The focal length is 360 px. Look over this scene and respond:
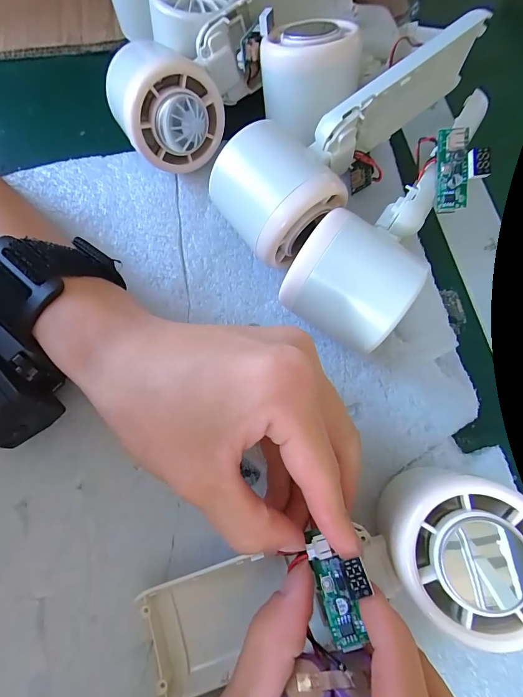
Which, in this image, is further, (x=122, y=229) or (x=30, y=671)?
(x=122, y=229)

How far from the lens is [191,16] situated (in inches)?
7.91

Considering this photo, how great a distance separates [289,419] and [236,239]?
139 millimetres

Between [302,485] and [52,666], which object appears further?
[52,666]

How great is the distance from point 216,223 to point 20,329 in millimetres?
124

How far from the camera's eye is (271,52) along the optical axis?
0.624ft

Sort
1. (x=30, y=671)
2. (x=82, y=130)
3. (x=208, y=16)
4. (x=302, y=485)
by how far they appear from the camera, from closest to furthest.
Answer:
1. (x=302, y=485)
2. (x=30, y=671)
3. (x=208, y=16)
4. (x=82, y=130)

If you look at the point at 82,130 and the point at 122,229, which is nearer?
the point at 122,229

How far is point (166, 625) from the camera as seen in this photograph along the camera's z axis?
0.525 ft

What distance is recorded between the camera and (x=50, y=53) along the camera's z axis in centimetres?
26.5

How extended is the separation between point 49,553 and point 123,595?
0.134ft

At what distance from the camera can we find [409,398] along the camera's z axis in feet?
0.63

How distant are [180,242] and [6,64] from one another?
0.21 metres

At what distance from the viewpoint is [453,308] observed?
22.0 cm

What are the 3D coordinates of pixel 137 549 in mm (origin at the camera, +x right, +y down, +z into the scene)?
(-60, 98, 173)

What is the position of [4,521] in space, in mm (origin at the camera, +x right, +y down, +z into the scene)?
(-125, 84, 173)

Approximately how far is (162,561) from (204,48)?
0.27 meters

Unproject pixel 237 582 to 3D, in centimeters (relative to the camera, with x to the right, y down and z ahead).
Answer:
(-1.1, 10.6, 16.0)

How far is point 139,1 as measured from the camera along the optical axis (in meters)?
0.23

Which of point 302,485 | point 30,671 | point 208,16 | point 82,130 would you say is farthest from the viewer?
point 82,130

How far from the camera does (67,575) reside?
167mm

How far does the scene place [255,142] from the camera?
18.2 centimetres

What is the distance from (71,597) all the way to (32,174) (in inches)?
9.61
